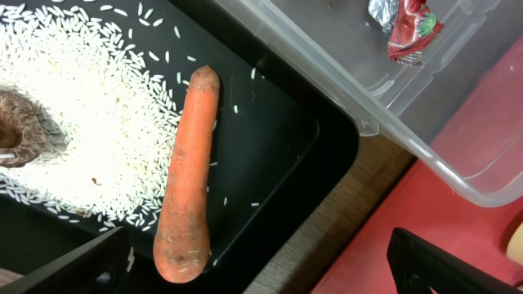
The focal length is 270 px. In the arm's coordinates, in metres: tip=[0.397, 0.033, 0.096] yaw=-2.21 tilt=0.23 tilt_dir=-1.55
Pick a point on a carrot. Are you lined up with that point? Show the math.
Carrot: pixel (181, 248)
Going straight down, the gripper lands at: (235, 150)
Offset right in the image: about -0.039 m
Offset up in the image: about -0.054 m
Image right, in the arm's axes = (cos(yaw), sin(yaw)) = (cos(-2.21), sin(-2.21)) = (-0.597, -0.803)
Image up, in the arm's axes = (-sin(yaw), cos(yaw)) = (0.803, -0.597)
Move = offset right * image right + offset up * image up = -0.039 * (-0.597, -0.803) + (-0.054) * (0.803, -0.597) = (-0.020, 0.064) m
Target = tip + move = (0.397, 0.033) + (-0.020, 0.064) = (0.377, 0.097) m
Distance to move = sqrt((-0.020)^2 + 0.064^2) = 0.067 m
Lined up (within 0.02 m)? 0.067 >= 0.02, so no
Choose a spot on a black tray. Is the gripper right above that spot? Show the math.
Black tray: pixel (286, 143)
Going straight down, the gripper lands at: (235, 150)
Offset right in the image: about 0.038 m
Offset up in the image: about 0.003 m
Image right, in the arm's axes = (cos(yaw), sin(yaw)) = (cos(-2.21), sin(-2.21)) = (-0.597, -0.803)
Image up, in the arm's axes = (-sin(yaw), cos(yaw)) = (0.803, -0.597)
Move = offset right * image right + offset up * image up = 0.038 * (-0.597, -0.803) + 0.003 * (0.803, -0.597) = (-0.020, -0.032) m
Target = tip + move = (0.397, 0.033) + (-0.020, -0.032) = (0.377, 0.001) m
Distance to move = sqrt((-0.020)^2 + (-0.032)^2) = 0.038 m
Lined up (within 0.02 m)? 0.038 >= 0.02, so no
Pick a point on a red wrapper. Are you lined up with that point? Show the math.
Red wrapper: pixel (418, 27)
Going straight down, the gripper lands at: (235, 150)
Offset right in the image: about 0.109 m
Offset up in the image: about 0.082 m
Image right, in the arm's axes = (cos(yaw), sin(yaw)) = (cos(-2.21), sin(-2.21)) = (-0.597, -0.803)
Image up, in the arm's axes = (-sin(yaw), cos(yaw)) = (0.803, -0.597)
Move = offset right * image right + offset up * image up = 0.109 * (-0.597, -0.803) + 0.082 * (0.803, -0.597) = (0.001, -0.136) m
Target = tip + move = (0.397, 0.033) + (0.001, -0.136) = (0.398, -0.103) m
Distance to move = sqrt(0.001^2 + (-0.136)^2) = 0.136 m
Lined up (within 0.02 m)? 0.136 >= 0.02, so no
